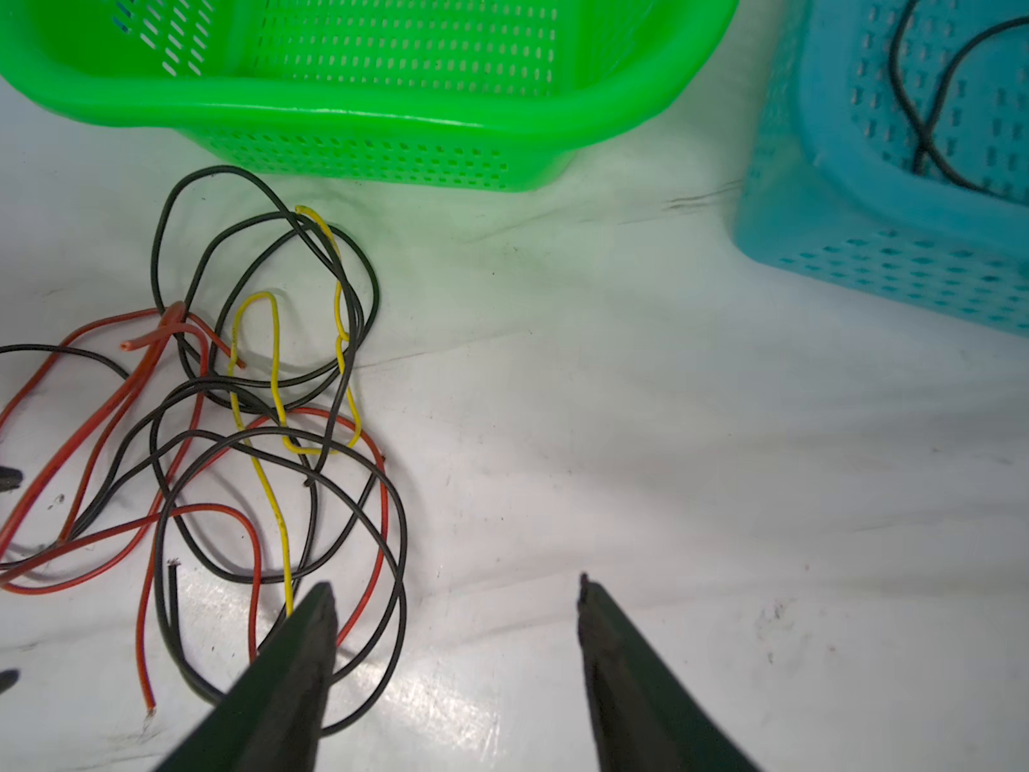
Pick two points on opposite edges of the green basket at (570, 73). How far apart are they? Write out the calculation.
Physical size ≈ 20.9 cm
Edge pixels: (26, 94), (676, 94)
Size in the image = 676 - 26 = 650 px
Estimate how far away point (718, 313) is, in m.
0.211
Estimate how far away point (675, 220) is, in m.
0.219
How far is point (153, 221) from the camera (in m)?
0.240
